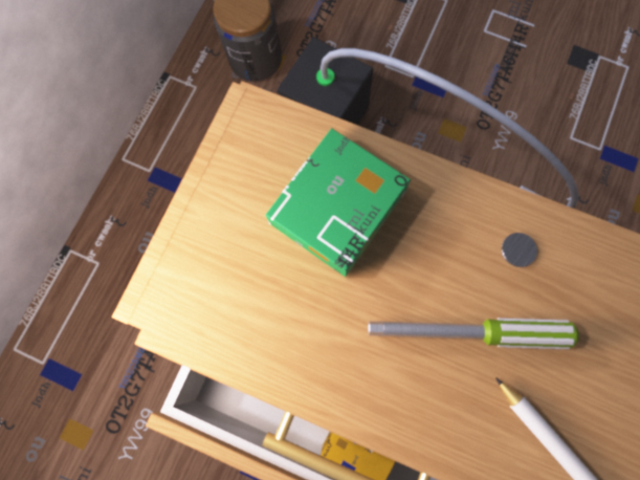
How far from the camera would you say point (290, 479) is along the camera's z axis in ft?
1.60

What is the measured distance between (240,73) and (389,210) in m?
0.54

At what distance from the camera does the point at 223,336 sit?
37.7 cm

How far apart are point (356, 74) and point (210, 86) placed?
0.26 meters

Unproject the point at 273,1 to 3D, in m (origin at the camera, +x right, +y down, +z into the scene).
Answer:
(-0.074, -0.384, 0.869)

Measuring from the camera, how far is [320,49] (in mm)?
711

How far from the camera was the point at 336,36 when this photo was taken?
2.796ft

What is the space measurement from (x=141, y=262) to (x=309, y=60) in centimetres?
42.1

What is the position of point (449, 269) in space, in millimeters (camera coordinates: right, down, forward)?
(91, 20, 382)

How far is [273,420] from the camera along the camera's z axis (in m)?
0.60

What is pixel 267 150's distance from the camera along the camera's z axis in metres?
0.40

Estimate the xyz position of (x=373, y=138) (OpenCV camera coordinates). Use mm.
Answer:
(40, -75, 404)

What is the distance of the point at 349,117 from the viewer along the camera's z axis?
733mm

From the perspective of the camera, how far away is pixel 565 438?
14.05 inches

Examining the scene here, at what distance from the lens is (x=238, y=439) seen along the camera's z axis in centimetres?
51.5
